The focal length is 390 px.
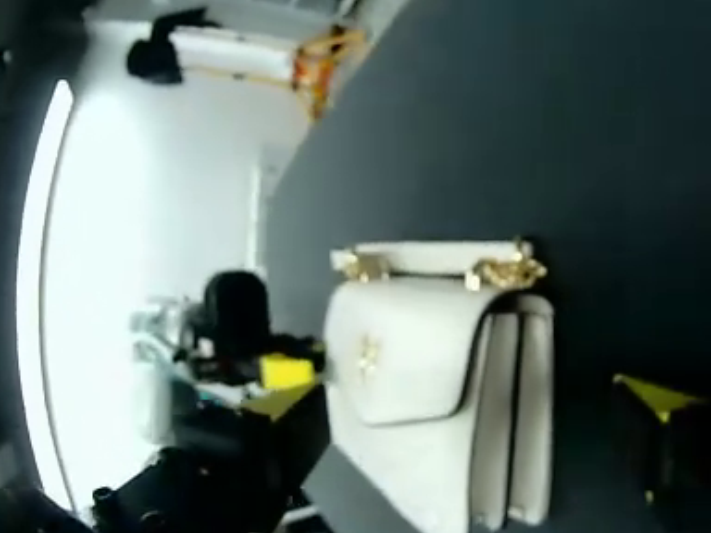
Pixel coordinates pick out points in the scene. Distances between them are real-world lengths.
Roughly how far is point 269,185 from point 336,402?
2.65 metres

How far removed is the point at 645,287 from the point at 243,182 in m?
2.90

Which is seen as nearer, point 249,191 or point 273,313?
point 273,313

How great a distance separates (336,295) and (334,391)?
0.08 m

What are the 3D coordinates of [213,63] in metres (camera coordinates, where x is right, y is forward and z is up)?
(-1.259, 2.775, 1.568)

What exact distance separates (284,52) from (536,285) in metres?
3.34

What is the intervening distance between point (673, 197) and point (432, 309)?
0.12m

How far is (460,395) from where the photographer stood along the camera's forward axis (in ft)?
0.49

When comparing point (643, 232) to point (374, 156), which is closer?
point (643, 232)

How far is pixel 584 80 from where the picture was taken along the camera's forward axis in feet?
0.50

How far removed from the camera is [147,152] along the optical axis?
2515 mm

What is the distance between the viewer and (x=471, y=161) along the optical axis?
24.0cm

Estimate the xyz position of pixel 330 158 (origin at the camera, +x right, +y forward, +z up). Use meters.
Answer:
(-0.040, 0.546, 0.151)

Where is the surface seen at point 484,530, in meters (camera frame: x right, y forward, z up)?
(0.072, 0.214, -0.181)

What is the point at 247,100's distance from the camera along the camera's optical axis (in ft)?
9.37

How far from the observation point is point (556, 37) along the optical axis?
6.63 inches

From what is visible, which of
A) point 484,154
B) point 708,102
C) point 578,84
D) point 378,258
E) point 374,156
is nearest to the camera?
point 708,102

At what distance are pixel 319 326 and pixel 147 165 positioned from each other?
257.9 centimetres

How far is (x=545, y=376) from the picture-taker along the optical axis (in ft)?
0.53

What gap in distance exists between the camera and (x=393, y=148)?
1.157ft

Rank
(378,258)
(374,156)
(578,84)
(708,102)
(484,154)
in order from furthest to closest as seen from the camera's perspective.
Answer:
(374,156), (378,258), (484,154), (578,84), (708,102)

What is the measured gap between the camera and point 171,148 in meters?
2.59

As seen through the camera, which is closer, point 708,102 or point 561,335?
point 708,102
